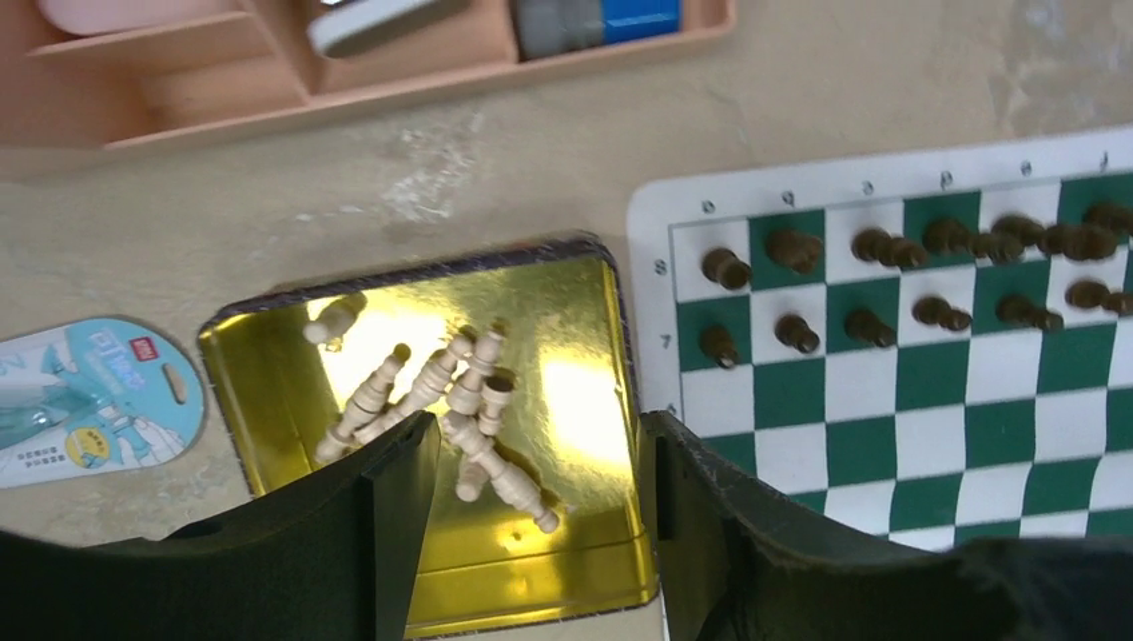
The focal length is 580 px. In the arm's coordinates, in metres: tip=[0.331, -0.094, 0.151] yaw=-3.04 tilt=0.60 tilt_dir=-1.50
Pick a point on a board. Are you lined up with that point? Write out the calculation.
Board: pixel (950, 440)
Spot straight below the gripper: (551, 315)
Error right in the picture ~ 0.210 m
Error up in the picture ~ -0.067 m
Picture right, in the arm's axes = (cos(yaw), sin(yaw)) = (cos(-3.04), sin(-3.04)) = (-0.995, -0.101)
Picture up, in the arm's axes = (-sin(yaw), cos(yaw)) = (0.101, -0.995)
Move = error right * picture right + error up * picture up = 0.210 * (-0.995, -0.101) + (-0.067) * (0.101, -0.995) = (-0.216, 0.045) m
Goal = tip + move = (0.331, -0.094) + (-0.216, 0.045) = (0.115, -0.049) m
Length of the move = sqrt((-0.216)**2 + 0.045**2) = 0.221 m
Lined up (within 0.02 m)? 0.221 >= 0.02, so no
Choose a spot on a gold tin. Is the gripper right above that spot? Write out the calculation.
Gold tin: pixel (505, 574)
Spot straight below the gripper: (551, 315)
Error right in the picture ~ -0.024 m
Error up in the picture ~ -0.137 m
Picture right, in the arm's axes = (cos(yaw), sin(yaw)) = (cos(-3.04), sin(-3.04)) = (-0.995, -0.101)
Picture up, in the arm's axes = (-sin(yaw), cos(yaw)) = (0.101, -0.995)
Move = error right * picture right + error up * picture up = -0.024 * (-0.995, -0.101) + (-0.137) * (0.101, -0.995) = (0.010, 0.139) m
Goal = tip + move = (0.331, -0.094) + (0.010, 0.139) = (0.341, 0.045) m
Length of the move = sqrt(0.010**2 + 0.139**2) = 0.139 m
Lined up (within 0.02 m)? 0.139 >= 0.02, so no
